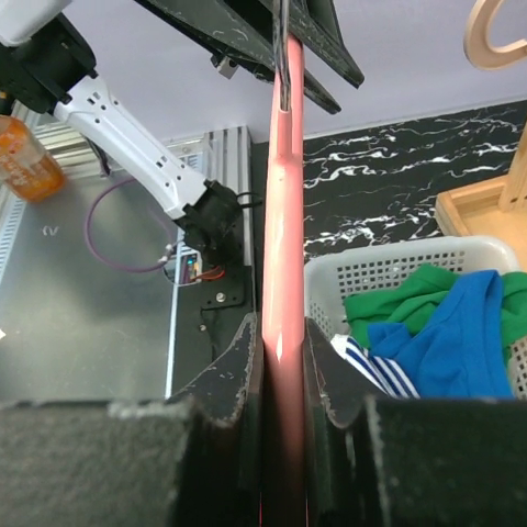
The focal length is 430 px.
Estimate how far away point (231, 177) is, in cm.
80.9
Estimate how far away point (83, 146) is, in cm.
91.8
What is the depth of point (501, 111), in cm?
78.3
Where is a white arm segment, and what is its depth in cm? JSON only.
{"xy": [94, 112], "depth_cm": 50.2}
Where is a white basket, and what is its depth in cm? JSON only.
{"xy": [354, 271], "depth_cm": 56.2}
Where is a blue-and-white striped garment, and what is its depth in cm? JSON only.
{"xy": [385, 373], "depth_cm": 40.8}
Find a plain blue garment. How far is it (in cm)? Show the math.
Pixel: (453, 359)
Edge pixels: (371, 345), (500, 334)
Apparent span = sqrt((500 - 371)^2 + (345 - 334)^2) = 129 px
Real span: about 13.7 cm
Depth = focal length * real span / apparent span = 430 * 13.7 / 129 = 45.7 cm
